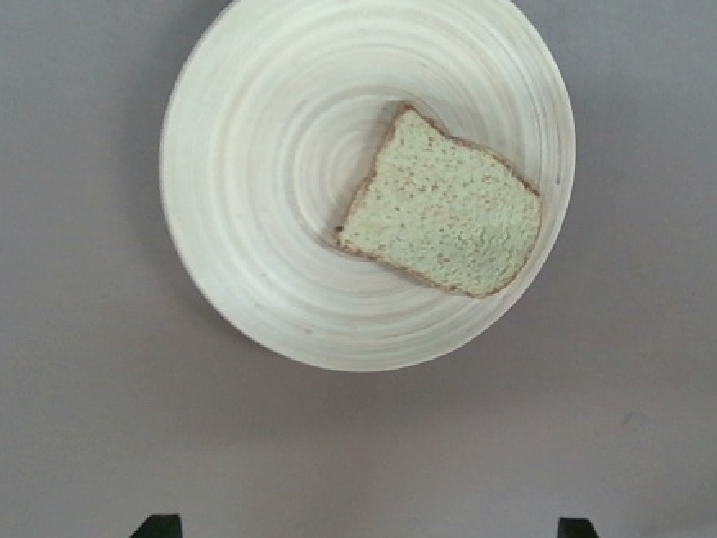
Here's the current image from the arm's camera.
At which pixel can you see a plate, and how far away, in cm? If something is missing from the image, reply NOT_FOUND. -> <275, 244>, 48cm
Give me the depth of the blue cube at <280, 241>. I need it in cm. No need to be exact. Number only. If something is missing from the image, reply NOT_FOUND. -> NOT_FOUND
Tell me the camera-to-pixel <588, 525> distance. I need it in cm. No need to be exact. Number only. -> 13
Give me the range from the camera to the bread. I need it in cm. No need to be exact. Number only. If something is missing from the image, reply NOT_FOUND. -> 48
